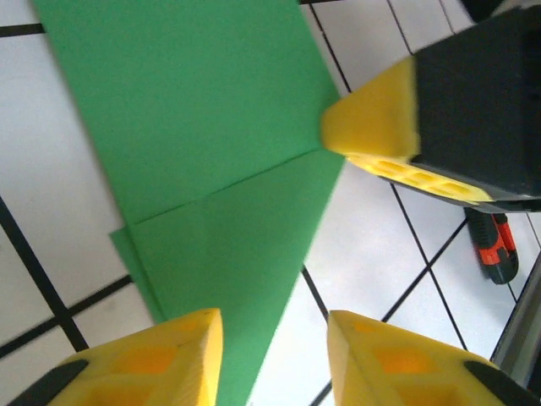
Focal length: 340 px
- Which is the closer of the two, pixel (84, 51) or pixel (521, 253)? Answer in a sentence.
- Between pixel (84, 51) and pixel (521, 253), the one that comes first in depth is pixel (84, 51).
- Find the distance between pixel (143, 147) and the camera. Use cm. Answer in a sentence.
- The z-distance from the camera to pixel (143, 147) is 13.9 centimeters.
- Give me the depth of the paper at (211, 152). Use cm. Answer in a sentence.
- The range from the camera to the paper at (211, 152) is 15.2 centimeters.
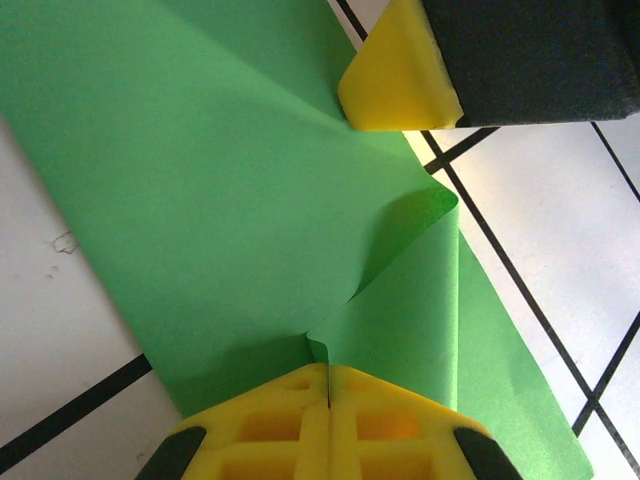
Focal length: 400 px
- Which is the closer of the two, the sheet at (200, 200) or pixel (577, 160)? Answer in a sentence.
- Between the sheet at (200, 200) and pixel (577, 160), the one that comes first in depth is the sheet at (200, 200).
- Find the distance between pixel (525, 69) and the camera. Use cm. Answer in a sentence.
- The z-distance from the camera to pixel (525, 69) is 7.9 centimeters.
- Give me the depth of pixel (377, 372). Use cm. Answer in a sentence.
- The range from the camera to pixel (377, 372) is 10.0 centimeters.
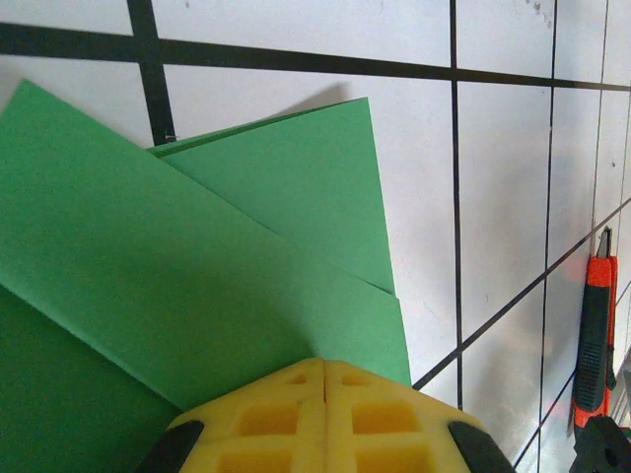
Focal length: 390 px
- Which is the closer of the two, pixel (279, 86) or the red-orange box cutter at (592, 335)? Answer in a sentence.
- Between pixel (279, 86) and the red-orange box cutter at (592, 335), the one that comes first in depth is pixel (279, 86).
- Find the distance between pixel (160, 100) and the camera. Use cm. Answer in a sentence.
- The z-distance from the camera to pixel (160, 100) is 6.4 centimeters.
- Give me the depth of pixel (316, 396). Use cm. Answer in a sentence.
- The range from the camera to pixel (316, 396) is 7.2 centimeters.
